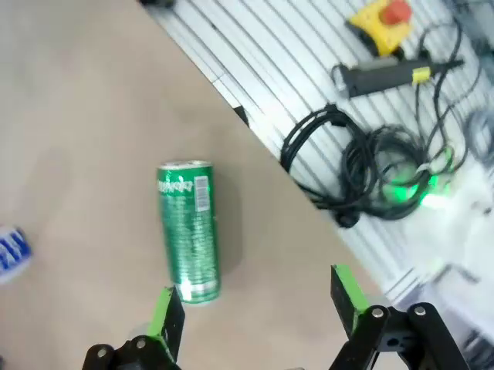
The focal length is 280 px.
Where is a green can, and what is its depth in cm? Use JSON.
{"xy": [186, 188], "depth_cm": 22.1}
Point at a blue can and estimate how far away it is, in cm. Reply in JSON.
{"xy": [16, 253], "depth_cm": 23.8}
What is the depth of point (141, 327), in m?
0.283
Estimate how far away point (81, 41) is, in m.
0.221
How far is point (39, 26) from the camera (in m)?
0.208
